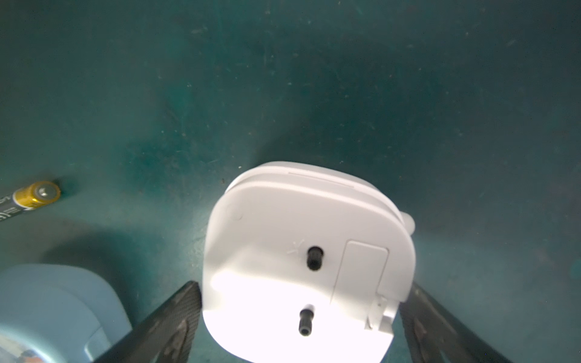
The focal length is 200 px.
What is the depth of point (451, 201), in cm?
11.7
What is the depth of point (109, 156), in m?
0.133
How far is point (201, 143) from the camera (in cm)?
12.5
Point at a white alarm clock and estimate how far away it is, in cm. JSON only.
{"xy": [282, 220], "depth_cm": 8.2}
